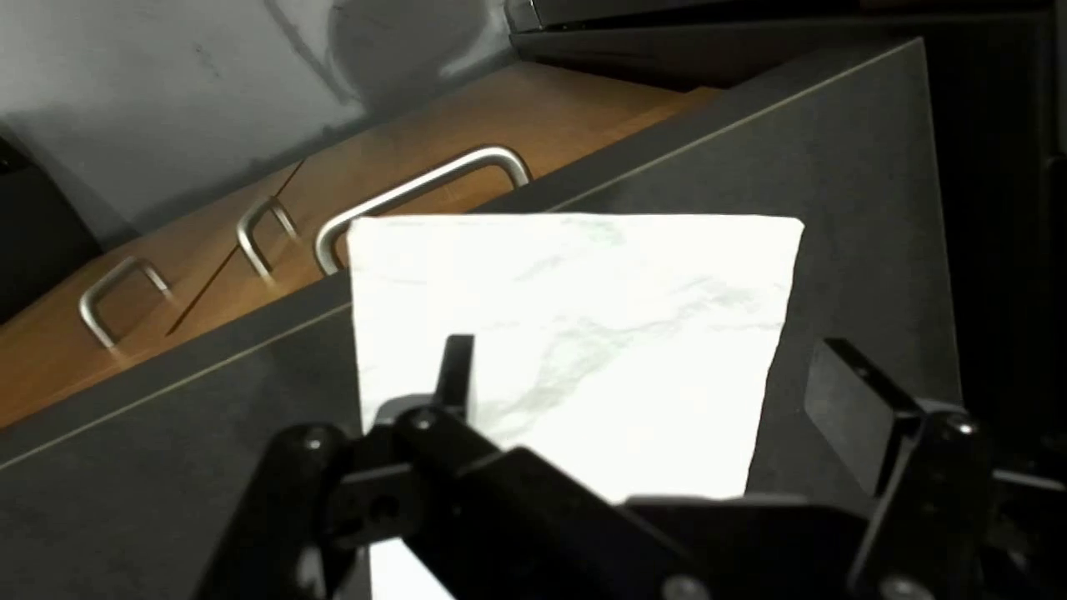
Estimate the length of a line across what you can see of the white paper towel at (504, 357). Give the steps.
Physical span ~ 14.3 cm
Edge pixels: (358, 356), (771, 359)
Span in the image = sqrt((771 - 358)**2 + (359 - 356)**2) = 413 px
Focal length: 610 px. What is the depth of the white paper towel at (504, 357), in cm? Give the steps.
Distance = focal length * physical span / span in the image = 610 * 14.3 / 413 = 21.1 cm
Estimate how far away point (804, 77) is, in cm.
20.3
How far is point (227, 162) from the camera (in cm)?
95.6
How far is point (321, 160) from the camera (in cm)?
78.9
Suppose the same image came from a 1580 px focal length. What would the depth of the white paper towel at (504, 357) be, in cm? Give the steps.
Distance = focal length * physical span / span in the image = 1580 * 14.3 / 413 = 54.7 cm
